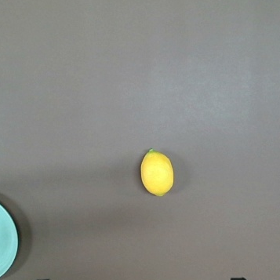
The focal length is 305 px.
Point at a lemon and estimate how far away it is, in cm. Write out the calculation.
Position in the image: (157, 173)
Edge pixels: (156, 151), (156, 195)
Size in the image = 195 − 151 = 44 px
Real size ≈ 8.4 cm
Distance = focal length × real size / size in the image = 305 × 8.4 / 44 = 58.2 cm
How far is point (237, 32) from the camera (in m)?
0.575
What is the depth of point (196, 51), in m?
0.579
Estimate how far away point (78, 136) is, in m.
0.598
